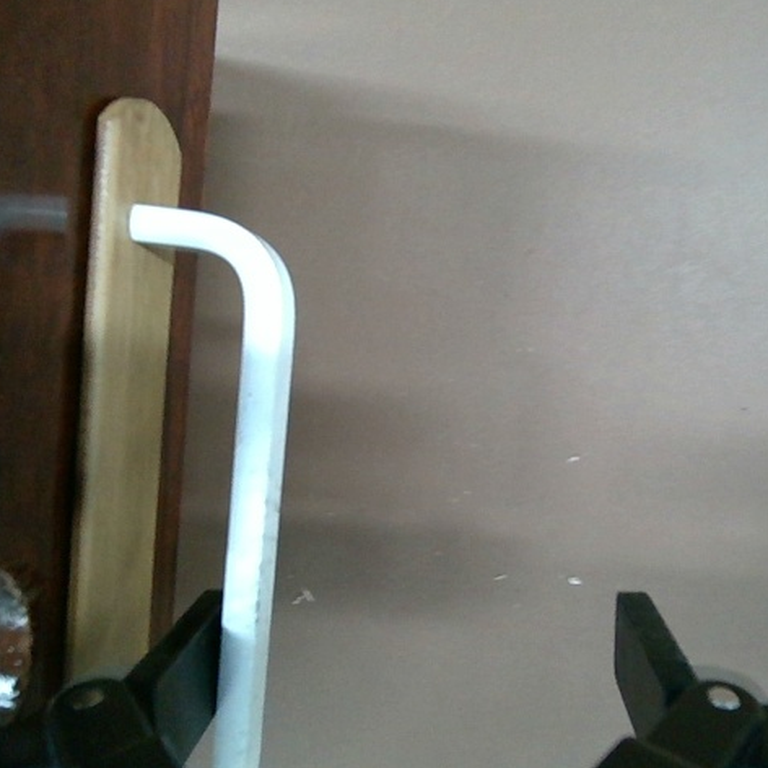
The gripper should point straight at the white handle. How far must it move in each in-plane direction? left: 5.4 cm, up: 9.8 cm
